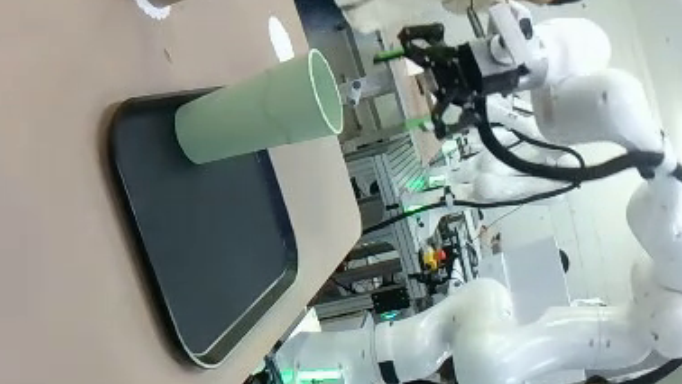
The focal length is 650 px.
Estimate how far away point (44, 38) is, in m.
0.496
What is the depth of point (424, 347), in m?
1.079
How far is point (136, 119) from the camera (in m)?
0.599
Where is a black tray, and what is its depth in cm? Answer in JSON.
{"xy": [213, 235], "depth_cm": 68.7}
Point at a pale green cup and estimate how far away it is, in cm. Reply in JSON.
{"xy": [289, 103], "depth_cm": 59.7}
